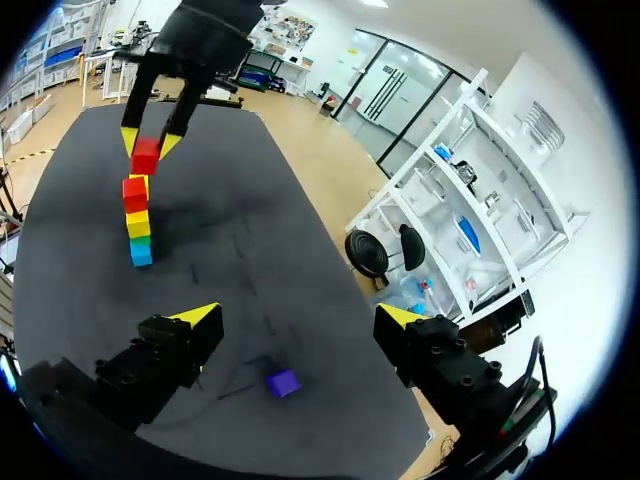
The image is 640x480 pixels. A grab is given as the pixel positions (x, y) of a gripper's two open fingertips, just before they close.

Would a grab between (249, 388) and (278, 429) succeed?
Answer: No

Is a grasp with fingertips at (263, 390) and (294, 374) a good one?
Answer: Yes

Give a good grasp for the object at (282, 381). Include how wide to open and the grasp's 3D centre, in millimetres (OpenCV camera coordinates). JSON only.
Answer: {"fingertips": [[266, 363], [293, 400]], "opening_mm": 69, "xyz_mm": [-37, 204, 235]}

